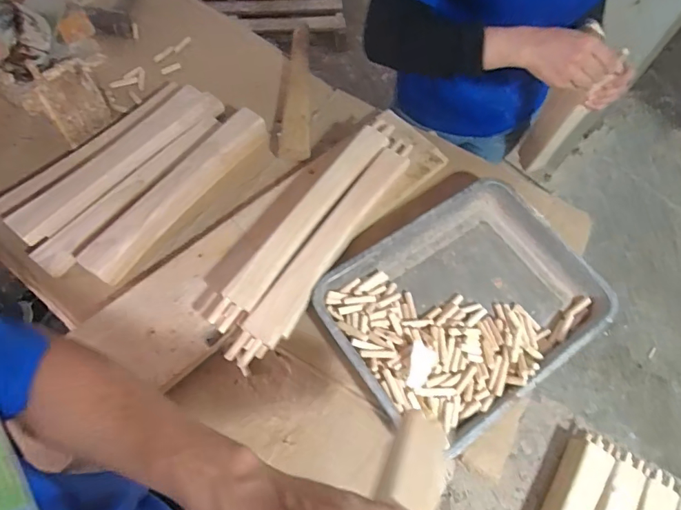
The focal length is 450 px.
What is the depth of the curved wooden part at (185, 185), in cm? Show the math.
Edges: (93, 275), (264, 121)
Actual size ≈ 37.1 cm
Apparent size = √((264 − 93)² + (275 − 121)²) = 230 px
Distance from the camera = focal length × actual size / apparent size = 450 × 37.1 / 230 = 72.6 cm
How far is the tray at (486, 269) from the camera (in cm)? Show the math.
Edges: (366, 387), (550, 228)
Actual size ≈ 36.8 cm
Apparent size = √((550 − 366)² + (387 − 228)²) = 243 px
Distance from the camera = focal length × actual size / apparent size = 450 × 36.8 / 243 = 68.1 cm
